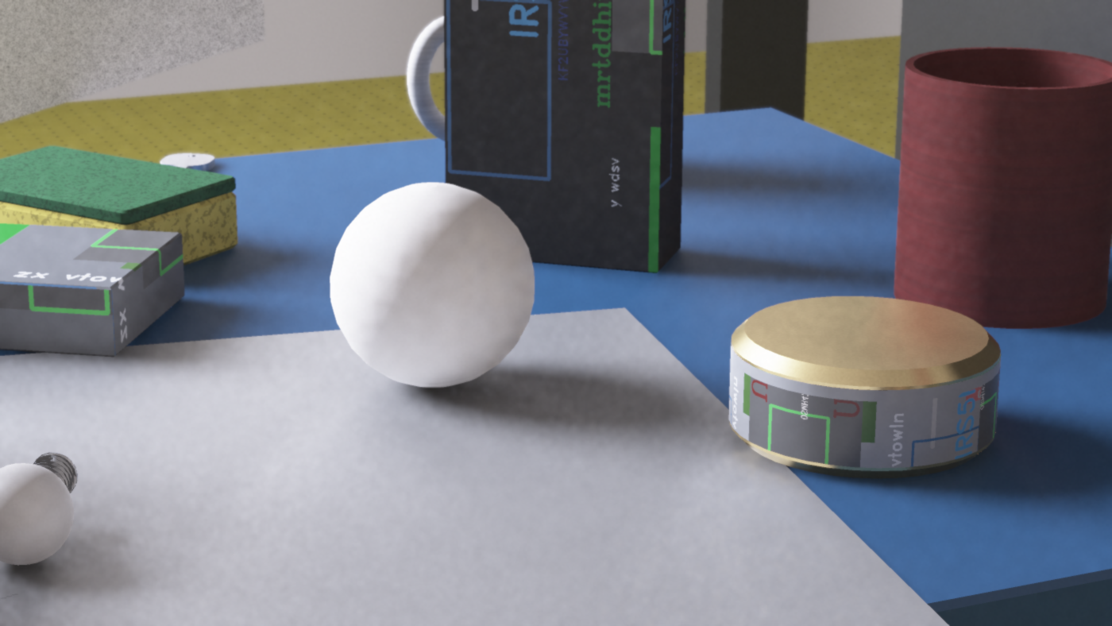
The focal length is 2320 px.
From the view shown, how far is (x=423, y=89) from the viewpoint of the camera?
3.430 ft

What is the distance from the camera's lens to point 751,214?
1011mm

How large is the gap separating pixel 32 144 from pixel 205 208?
403.7 cm

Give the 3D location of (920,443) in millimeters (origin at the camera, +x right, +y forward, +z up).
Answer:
(111, 703, -40)

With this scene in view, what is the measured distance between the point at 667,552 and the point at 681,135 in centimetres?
31.8

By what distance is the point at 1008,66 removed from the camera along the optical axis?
0.904 meters

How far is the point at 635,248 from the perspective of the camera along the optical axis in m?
0.921

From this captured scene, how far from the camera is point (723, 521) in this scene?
2.216 ft

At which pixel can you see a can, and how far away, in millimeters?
(864, 386), 696 millimeters

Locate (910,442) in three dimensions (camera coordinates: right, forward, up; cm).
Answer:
(10.7, 70.2, -3.9)

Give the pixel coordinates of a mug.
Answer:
[1006, 185]

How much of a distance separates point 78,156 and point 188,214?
0.272ft

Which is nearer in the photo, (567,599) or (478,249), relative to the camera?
(567,599)

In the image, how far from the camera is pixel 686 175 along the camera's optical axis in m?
1.077

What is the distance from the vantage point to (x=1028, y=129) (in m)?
0.833

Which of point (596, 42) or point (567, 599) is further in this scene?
point (596, 42)

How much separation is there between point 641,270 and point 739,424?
0.662 feet

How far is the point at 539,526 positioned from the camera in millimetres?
671

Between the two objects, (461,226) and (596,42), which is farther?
(596,42)
